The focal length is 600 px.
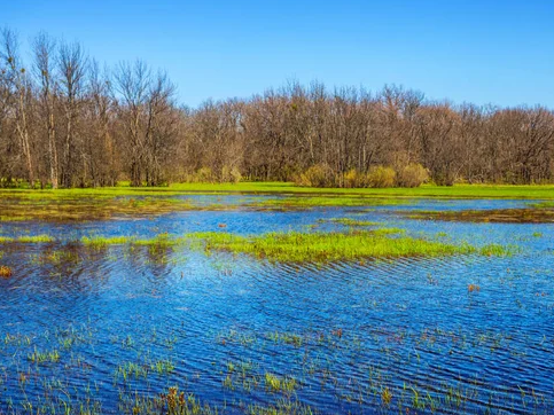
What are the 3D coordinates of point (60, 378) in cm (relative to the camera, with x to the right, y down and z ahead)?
(-356, 282, 1006)

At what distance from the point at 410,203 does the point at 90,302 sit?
137ft

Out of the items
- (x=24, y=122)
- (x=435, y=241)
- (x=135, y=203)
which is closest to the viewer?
(x=435, y=241)

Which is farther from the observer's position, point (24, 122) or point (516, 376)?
point (24, 122)

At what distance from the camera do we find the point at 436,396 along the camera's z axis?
9.17 metres

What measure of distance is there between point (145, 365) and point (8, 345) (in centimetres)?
306

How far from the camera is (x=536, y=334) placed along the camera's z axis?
40.4 feet

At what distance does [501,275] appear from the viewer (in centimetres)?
1873

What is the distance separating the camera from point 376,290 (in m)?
16.8

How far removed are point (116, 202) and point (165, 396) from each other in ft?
154

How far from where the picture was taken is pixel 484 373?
1012 centimetres

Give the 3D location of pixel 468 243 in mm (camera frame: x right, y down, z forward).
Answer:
(8374, 1581, 26054)

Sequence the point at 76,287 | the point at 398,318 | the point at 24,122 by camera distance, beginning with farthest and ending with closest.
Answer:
the point at 24,122, the point at 76,287, the point at 398,318

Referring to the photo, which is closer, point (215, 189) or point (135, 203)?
point (135, 203)

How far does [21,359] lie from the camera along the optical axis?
1101cm

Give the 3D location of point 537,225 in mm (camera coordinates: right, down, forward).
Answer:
(15017, 1028, 34221)

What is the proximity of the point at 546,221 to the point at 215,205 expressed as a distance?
26031 millimetres

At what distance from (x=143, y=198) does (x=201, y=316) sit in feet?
154

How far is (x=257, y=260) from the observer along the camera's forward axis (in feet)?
71.9

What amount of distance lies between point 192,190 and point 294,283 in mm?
60020

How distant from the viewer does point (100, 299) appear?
1588 centimetres

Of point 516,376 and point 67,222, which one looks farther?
point 67,222

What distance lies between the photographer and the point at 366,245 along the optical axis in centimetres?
2494
